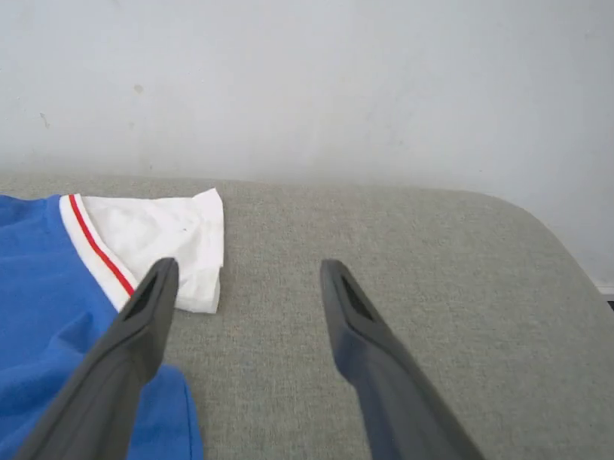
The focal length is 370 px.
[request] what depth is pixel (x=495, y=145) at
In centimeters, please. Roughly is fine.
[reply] 48
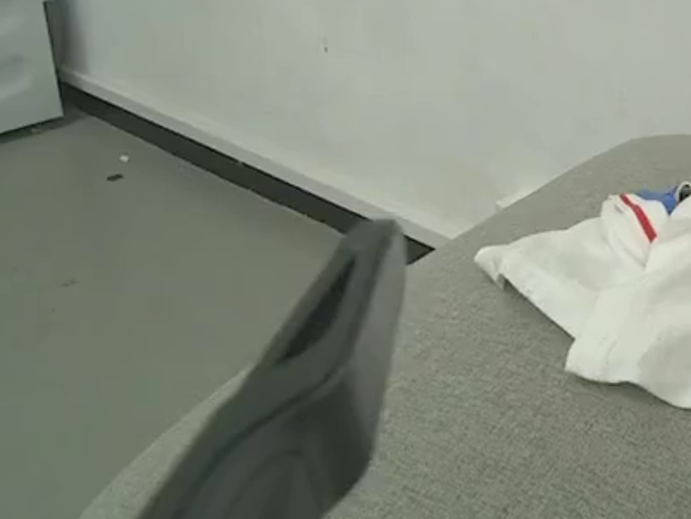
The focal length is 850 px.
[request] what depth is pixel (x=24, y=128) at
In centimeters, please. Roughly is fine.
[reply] 161
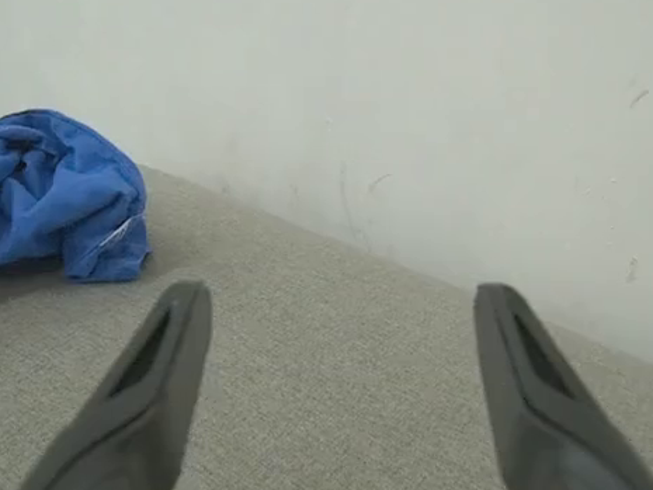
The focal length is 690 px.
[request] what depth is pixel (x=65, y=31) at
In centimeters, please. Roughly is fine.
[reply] 81
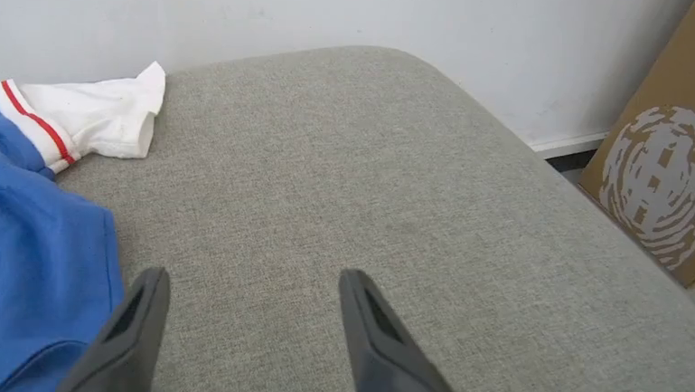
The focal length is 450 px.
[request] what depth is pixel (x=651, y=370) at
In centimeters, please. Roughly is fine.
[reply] 22
